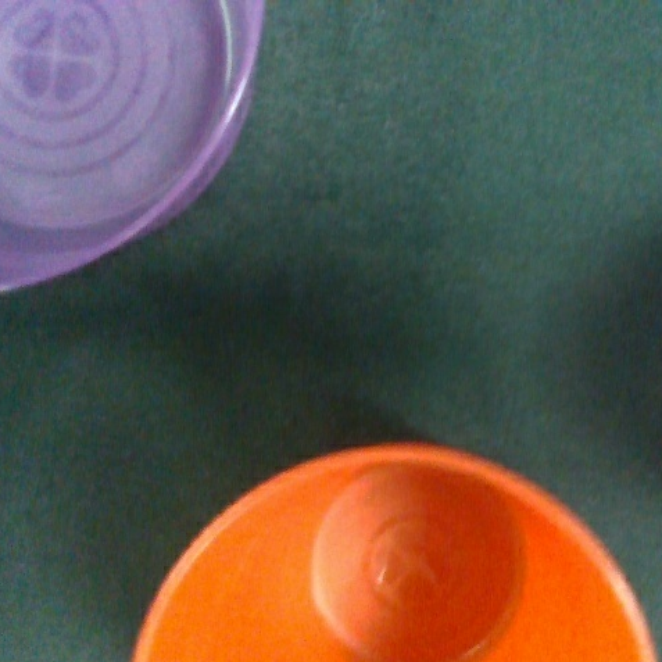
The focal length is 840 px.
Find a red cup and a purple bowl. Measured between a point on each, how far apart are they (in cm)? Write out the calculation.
Red cup: at (401, 569), depth ≈ 20.5 cm
Purple bowl: at (85, 125), depth ≈ 20.6 cm
Gap in the image plane ≈ 13.2 cm
Depth gap = 20.6 − 20.5 = 0.1 cm
Total distance = √(gap in the image plane² + depth gap²) = √(13.2² + 0.1²) = 13.2 cm
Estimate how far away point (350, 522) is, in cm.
20.5
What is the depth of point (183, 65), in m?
0.205
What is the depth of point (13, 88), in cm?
20.7
